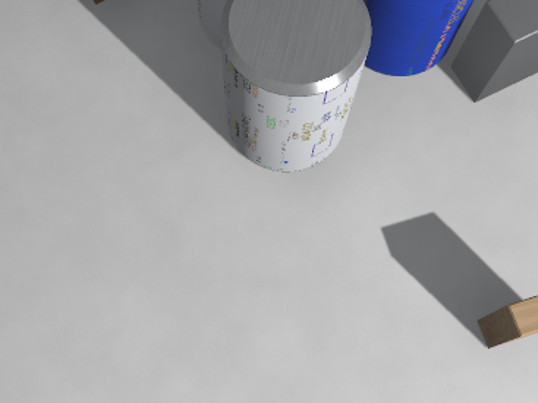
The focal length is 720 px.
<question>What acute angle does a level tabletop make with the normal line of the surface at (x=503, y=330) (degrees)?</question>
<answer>0</answer>
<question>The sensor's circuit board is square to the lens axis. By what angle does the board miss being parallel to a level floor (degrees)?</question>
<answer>18</answer>
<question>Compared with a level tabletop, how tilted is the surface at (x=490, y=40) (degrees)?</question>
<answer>90</answer>
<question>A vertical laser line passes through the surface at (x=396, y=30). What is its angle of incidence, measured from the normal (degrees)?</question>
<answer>90</answer>
